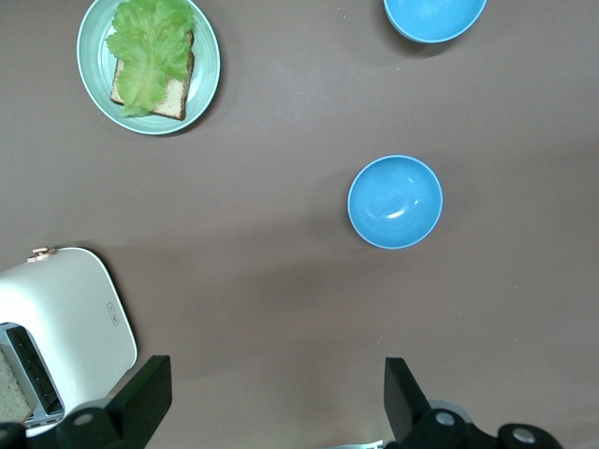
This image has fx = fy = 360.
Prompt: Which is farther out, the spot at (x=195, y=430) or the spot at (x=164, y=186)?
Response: The spot at (x=195, y=430).

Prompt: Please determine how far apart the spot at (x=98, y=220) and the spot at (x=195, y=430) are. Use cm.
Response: ~42.1 centimeters.

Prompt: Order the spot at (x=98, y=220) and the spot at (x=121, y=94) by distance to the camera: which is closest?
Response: The spot at (x=121, y=94).

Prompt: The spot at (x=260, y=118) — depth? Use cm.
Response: ~53.6 centimeters.

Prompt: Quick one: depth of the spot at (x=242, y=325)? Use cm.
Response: ~61.6 centimeters.

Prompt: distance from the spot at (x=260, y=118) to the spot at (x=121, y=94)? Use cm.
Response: ~19.5 centimeters.

